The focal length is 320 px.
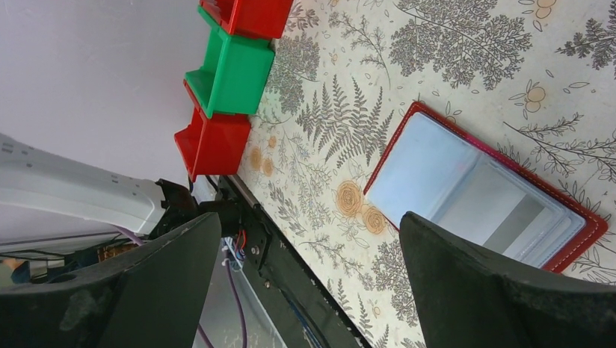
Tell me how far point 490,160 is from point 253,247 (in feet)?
1.231

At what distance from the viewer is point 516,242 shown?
209 millimetres

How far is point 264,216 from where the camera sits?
49.9 centimetres

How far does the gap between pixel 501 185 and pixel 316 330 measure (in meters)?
0.286

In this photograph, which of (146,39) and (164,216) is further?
(146,39)

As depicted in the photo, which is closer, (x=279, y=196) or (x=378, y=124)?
(x=378, y=124)

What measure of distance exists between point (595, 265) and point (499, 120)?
106mm

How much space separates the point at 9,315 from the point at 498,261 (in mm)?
104

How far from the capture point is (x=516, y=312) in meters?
0.063

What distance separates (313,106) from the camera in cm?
39.9

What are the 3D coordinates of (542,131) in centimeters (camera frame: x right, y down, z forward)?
(15.2, -2.7, 20.7)

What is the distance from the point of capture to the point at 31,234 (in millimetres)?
715

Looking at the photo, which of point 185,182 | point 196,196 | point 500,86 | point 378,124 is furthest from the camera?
point 185,182

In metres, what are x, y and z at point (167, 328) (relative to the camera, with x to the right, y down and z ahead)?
(-0.042, 0.046, 0.095)

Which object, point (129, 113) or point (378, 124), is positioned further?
point (129, 113)

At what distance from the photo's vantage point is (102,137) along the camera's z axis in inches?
25.78

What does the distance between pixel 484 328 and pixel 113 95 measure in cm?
72.0

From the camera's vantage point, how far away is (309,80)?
406 millimetres

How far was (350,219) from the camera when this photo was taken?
0.349m

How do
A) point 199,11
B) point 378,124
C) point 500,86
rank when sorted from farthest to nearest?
point 199,11 → point 378,124 → point 500,86

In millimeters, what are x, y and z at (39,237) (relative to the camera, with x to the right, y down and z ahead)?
(-609, 145, 729)

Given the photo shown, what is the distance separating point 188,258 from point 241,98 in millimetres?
403

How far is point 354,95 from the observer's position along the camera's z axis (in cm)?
34.2
